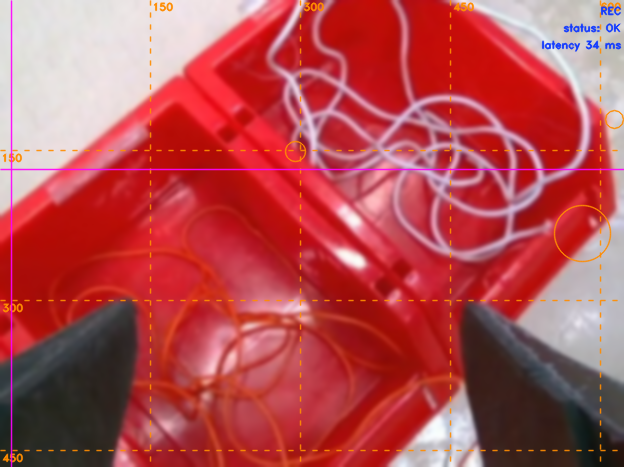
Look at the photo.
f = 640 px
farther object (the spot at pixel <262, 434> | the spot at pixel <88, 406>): the spot at pixel <262, 434>
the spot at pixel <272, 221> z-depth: 29.0 cm
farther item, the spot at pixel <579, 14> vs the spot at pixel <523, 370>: the spot at pixel <579, 14>
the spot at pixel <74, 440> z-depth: 11.2 cm
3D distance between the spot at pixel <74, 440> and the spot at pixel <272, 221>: 18.4 cm
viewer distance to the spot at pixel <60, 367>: 10.5 cm
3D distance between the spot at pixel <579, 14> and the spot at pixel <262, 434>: 30.3 cm
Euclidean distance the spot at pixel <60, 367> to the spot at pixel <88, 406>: 1.6 cm
